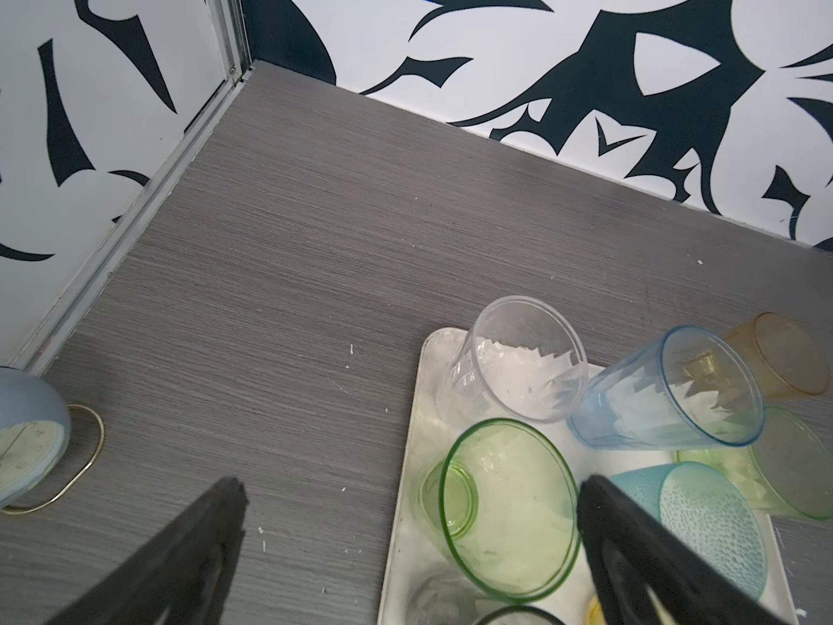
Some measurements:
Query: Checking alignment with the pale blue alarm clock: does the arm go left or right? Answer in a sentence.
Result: Aligning the TCP with the pale blue alarm clock requires a shift to the left.
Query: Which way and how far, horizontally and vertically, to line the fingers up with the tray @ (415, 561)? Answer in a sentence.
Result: Pointing the fingers straight at the tray calls for a shift of 0.8 cm right and 21.7 cm down.
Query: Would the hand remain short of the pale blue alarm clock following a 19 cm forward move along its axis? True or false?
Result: false
